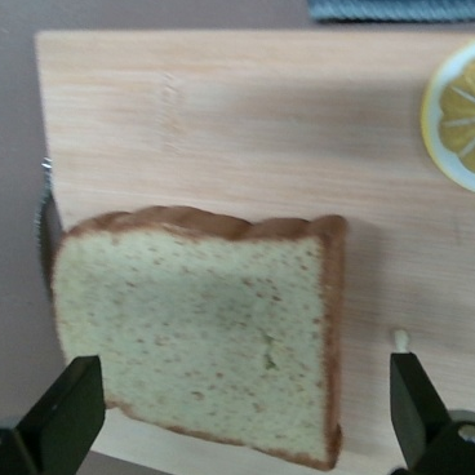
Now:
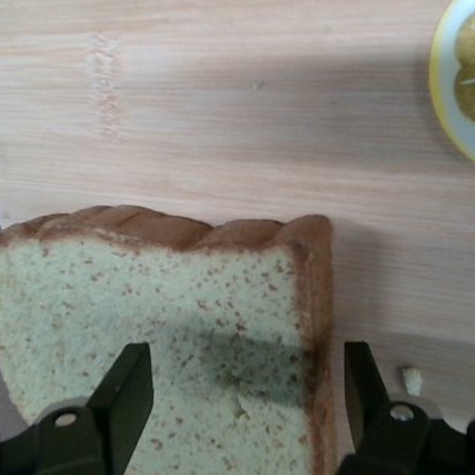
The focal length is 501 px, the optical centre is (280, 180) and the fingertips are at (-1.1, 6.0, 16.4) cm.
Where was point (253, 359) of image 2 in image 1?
[284, 322]
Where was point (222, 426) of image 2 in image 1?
[255, 377]
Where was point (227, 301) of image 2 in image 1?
[267, 278]
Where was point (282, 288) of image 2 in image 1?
[311, 268]
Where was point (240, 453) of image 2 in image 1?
[268, 398]
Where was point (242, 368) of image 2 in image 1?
[274, 330]
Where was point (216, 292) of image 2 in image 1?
[258, 271]
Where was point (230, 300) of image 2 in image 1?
[269, 277]
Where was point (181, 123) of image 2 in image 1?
[231, 143]
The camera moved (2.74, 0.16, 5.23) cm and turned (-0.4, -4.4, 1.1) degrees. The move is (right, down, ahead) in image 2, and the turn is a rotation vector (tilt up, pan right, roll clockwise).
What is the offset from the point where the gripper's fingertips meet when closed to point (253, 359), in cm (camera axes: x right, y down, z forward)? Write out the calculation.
In image 1: (284, 322)
Lens distortion: small
Without the rotation = (284, 322) rotated by (0.4, 4.4, -1.1) degrees = (325, 318)
Parallax in x = 325 − 253 = 72 px
Pixels from centre = 325 − 280 = 45 px
Depth = (focal length × move right − pixels from centre × move ahead) ÷ parallax = (501 × 2.74 − 45 × 5.23) ÷ 72 = (1372.74 − 235.35) ÷ 72 = 1137.39 ÷ 72 = 15.8 cm
Right of the camera = (x − centre x) × depth ÷ focal length = (253 − 280) × 15.8 ÷ 501 = -0.9 cm
Down from the camera = (y − centre y) × depth ÷ focal length = (359 − 180) × 15.8 ÷ 501 = 5.6 cm
Offset = (right, down, depth) − fingertips = (-0.9, 5.6, 15.8) − (-1.1, 6.0, 16.4) = (0.2, -0.4, -0.6) cm
Would the fingertips close on that exact spot? yes
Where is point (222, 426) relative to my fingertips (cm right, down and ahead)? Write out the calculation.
In image 1: (255, 377)
Lens distortion: small
Without the rotation = (255, 377) rotated by (0.4, 4.4, -1.1) degrees = (297, 373)
Parallax in x = 297 − 222 = 75 px
Pixels from centre = 297 − 280 = 17 px
Depth = (focal length × move right − pixels from centre × move ahead) ÷ parallax = (501 × 2.74 − 17 × 5.23) ÷ 75 = (1372.74 − 88.91) ÷ 75 = 1283.83 ÷ 75 = 17.1 cm
Right of the camera = (x − centre x) × depth ÷ focal length = (222 − 280) × 17.1 ÷ 501 = -2.0 cm
Down from the camera = (y − centre y) × depth ÷ focal length = (426 − 180) × 17.1 ÷ 501 = 8.4 cm
Offset = (right, down, depth) − fingertips = (-2.0, 8.4, 17.1) − (-1.1, 6.0, 16.4) = (-0.9, 2.4, 0.7) cm
Would the fingertips close on that exact spot? no
